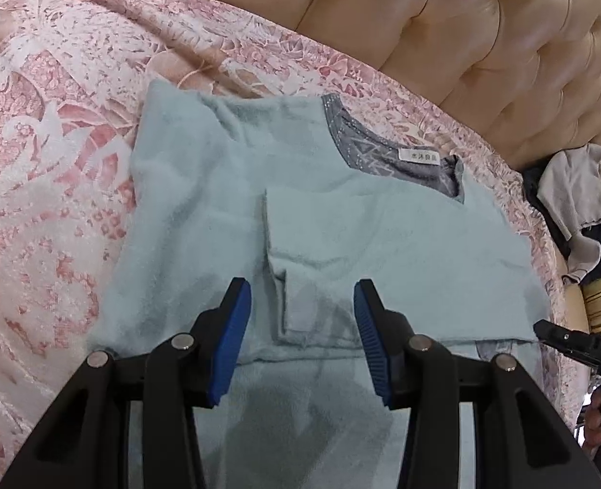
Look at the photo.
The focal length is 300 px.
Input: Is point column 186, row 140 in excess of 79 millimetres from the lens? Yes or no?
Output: Yes
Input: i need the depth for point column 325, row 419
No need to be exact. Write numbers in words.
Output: One hundred twenty-six millimetres
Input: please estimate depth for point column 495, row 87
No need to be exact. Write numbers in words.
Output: Four hundred six millimetres
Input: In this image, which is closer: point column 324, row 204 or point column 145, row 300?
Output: Point column 145, row 300
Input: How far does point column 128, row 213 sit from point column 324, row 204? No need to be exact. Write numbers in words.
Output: One hundred nine millimetres
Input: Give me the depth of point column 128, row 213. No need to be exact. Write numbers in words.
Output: One hundred twenty-one millimetres
